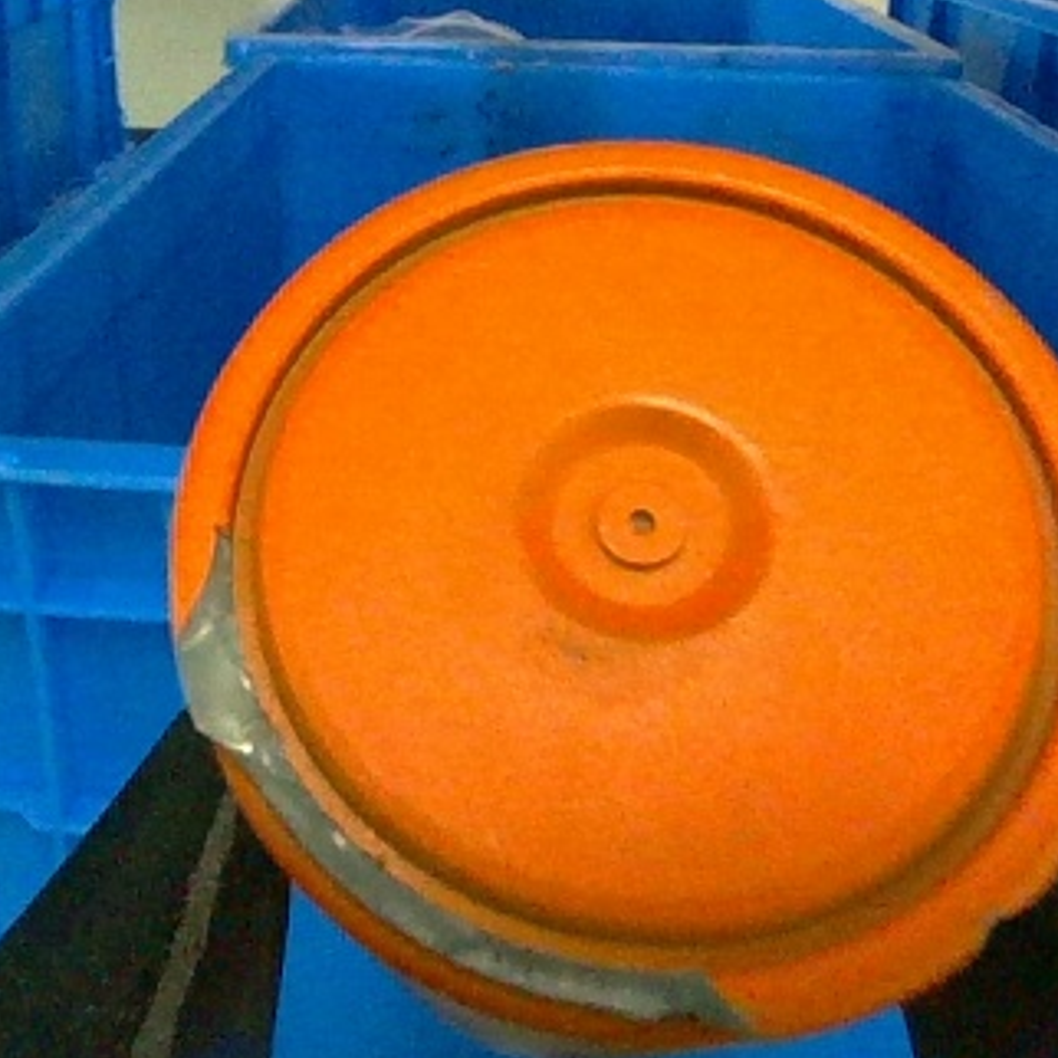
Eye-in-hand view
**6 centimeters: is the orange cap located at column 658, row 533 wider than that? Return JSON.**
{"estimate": false}

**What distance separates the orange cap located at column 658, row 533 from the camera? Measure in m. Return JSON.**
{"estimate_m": 0.066}

